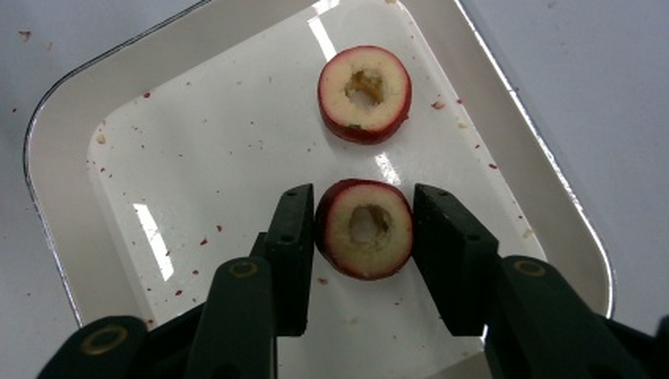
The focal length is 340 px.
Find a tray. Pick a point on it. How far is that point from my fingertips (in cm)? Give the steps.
Where the fingertips would meet: pixel (361, 209), depth: about 11.2 cm
Tray: pixel (177, 133), depth: about 12.6 cm
Ahead = object depth - fingertip depth = 12.6 - 11.2 = 1.4 cm
Right of the fingertips: about -6.7 cm
Down from the fingertips: about -2.7 cm
Distance = sqrt(ahead^2 + right^2 + down^2) = sqrt(1.4^2 + (-6.7)^2 + (-2.7)^2) = 7.4 cm
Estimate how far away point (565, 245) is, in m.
0.103
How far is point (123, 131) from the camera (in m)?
0.129
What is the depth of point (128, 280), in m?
0.123
